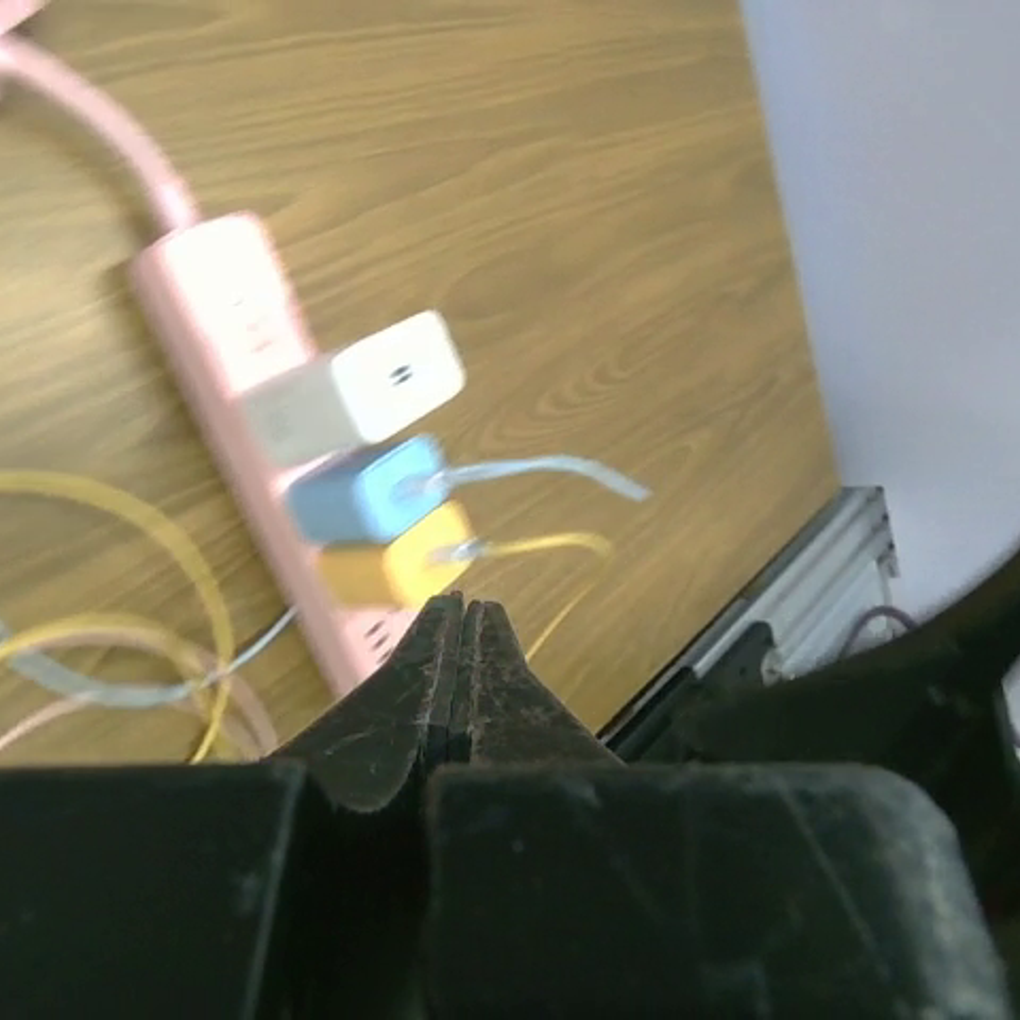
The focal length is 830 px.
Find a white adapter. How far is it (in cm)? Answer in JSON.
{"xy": [358, 394], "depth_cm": 26.9}
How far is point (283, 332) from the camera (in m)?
0.314
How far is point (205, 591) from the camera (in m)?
0.323
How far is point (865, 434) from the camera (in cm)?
72.1
